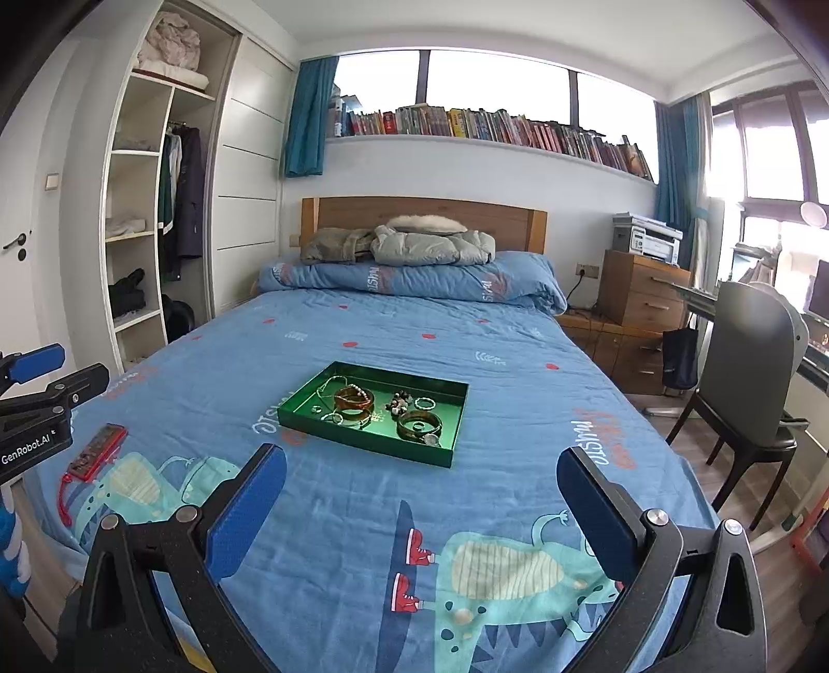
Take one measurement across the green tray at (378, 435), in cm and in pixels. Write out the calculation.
Physical size ≈ 30.3 cm
Edges: (296, 391), (459, 426)
Apparent size = √((459 − 296)² + (426 − 391)²) = 167 px
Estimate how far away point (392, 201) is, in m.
1.791
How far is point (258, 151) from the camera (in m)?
1.491
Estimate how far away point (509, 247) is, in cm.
180.7
